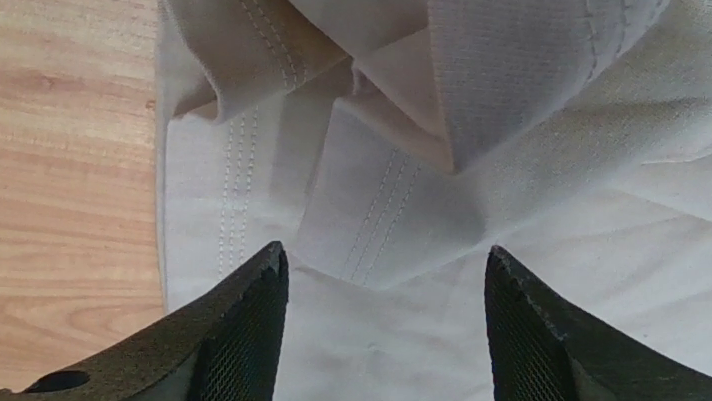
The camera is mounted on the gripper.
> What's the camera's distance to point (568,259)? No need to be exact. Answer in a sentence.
From where the picture was taken, point (568,259) is about 223 mm away.
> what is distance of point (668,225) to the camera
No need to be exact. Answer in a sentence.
The distance between the lens and point (668,225) is 219 mm.
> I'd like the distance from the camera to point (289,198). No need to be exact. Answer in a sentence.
From the look of it, point (289,198) is 201 mm from the camera.
